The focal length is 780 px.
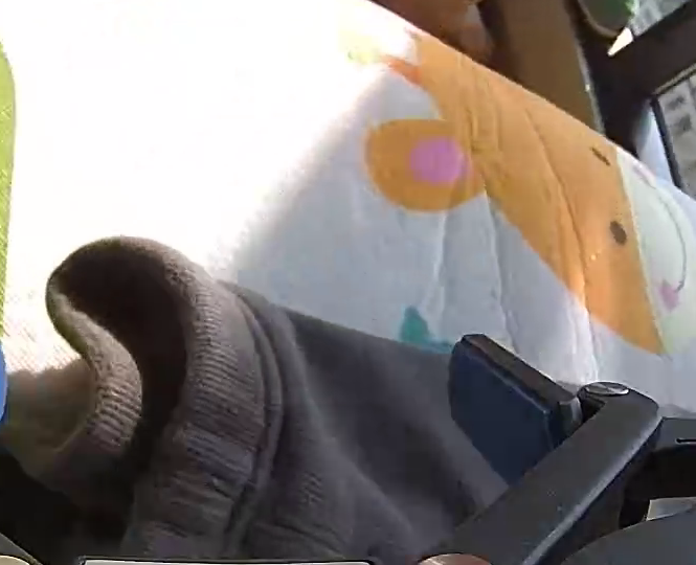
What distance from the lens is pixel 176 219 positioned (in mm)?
227

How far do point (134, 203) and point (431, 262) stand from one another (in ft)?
0.39

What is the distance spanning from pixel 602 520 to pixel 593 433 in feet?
0.04

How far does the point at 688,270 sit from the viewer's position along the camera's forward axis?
42.8cm

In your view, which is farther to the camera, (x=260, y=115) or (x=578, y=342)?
(x=578, y=342)

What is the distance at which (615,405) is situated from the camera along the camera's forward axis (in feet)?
0.34

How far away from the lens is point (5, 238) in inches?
7.55

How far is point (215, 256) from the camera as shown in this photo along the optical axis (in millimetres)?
232

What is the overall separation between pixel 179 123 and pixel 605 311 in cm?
22.1

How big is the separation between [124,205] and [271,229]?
51 mm

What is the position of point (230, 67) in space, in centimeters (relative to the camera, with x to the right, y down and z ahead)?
(-3.9, -7.3, 25.9)

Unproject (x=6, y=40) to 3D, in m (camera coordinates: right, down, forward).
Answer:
(-0.100, -0.070, 0.207)

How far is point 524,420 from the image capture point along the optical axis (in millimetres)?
121

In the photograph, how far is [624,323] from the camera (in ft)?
1.20

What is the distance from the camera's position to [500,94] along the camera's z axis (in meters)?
0.36

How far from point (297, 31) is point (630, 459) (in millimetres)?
234

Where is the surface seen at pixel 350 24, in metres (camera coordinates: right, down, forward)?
(0.002, -0.104, 0.307)

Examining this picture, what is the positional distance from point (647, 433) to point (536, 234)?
0.25 meters

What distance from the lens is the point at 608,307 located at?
0.36 m
